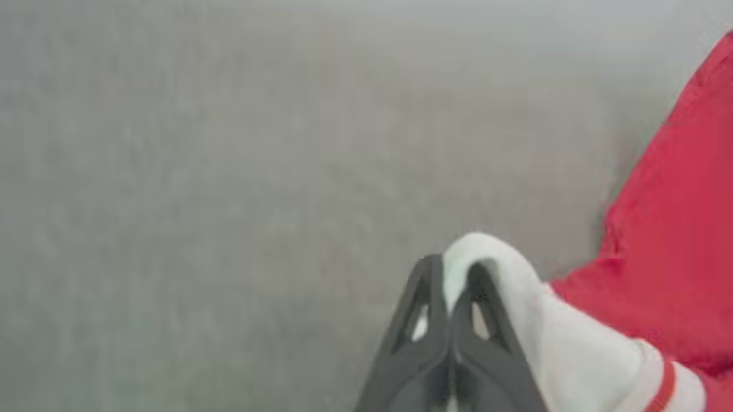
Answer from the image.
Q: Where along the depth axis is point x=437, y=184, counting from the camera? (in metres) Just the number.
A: 0.255
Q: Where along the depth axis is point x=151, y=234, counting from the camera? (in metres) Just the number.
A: 0.196
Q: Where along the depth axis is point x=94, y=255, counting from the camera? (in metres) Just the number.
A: 0.185
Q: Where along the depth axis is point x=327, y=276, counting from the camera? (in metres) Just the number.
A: 0.201
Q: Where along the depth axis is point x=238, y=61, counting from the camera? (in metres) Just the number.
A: 0.283
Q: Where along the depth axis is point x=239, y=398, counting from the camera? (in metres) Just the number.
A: 0.165
